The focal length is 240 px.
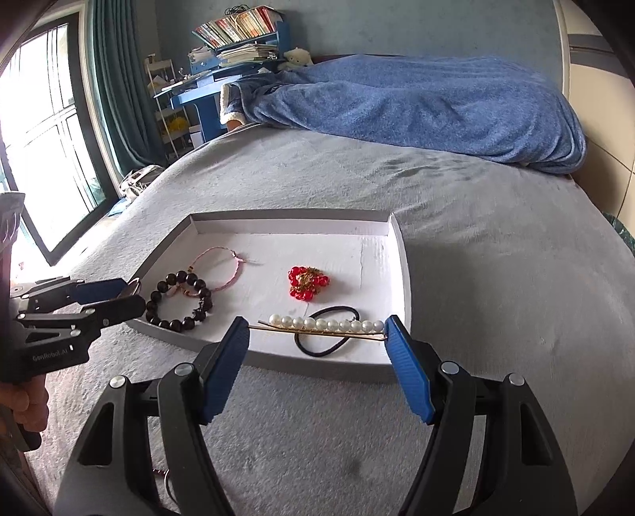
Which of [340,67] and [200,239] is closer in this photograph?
[200,239]

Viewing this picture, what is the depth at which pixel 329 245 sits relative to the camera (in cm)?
29.5

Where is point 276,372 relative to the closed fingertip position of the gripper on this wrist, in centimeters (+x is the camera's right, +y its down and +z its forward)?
(-3.3, 5.5, 5.4)

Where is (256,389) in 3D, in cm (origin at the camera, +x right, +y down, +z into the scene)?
(-4.7, 10.3, 17.4)

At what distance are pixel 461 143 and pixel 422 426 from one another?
0.749 meters

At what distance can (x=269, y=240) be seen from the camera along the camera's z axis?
0.316 metres

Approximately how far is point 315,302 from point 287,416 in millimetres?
112

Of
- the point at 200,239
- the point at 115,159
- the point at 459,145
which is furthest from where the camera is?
the point at 115,159

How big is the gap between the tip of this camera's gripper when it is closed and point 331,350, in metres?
0.073

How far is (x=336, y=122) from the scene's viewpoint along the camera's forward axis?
0.737m

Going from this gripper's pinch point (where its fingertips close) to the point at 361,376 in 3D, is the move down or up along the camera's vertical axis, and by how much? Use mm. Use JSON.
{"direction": "down", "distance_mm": 48}

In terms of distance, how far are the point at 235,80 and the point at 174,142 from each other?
1.319m

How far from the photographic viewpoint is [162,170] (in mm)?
1348

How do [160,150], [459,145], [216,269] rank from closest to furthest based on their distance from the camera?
1. [216,269]
2. [459,145]
3. [160,150]

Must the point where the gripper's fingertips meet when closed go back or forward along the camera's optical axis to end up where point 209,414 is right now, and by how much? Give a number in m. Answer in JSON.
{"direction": "back", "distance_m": 0.071}

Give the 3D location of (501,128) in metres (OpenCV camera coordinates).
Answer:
(0.562, -0.398, 0.490)

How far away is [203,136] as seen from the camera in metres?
1.559

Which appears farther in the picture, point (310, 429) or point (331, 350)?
point (331, 350)

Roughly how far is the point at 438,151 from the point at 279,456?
764 mm

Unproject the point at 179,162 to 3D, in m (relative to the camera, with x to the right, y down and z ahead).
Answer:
(-0.390, -0.283, 0.586)

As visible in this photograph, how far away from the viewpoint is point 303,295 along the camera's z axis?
0.772ft

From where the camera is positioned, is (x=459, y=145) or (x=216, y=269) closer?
(x=216, y=269)

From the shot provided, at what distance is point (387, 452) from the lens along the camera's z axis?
0.126m

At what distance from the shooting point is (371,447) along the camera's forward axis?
13.2 cm

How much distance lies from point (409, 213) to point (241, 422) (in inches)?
13.29

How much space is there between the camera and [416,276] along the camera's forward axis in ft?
0.821

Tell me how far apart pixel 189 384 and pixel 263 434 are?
122 mm
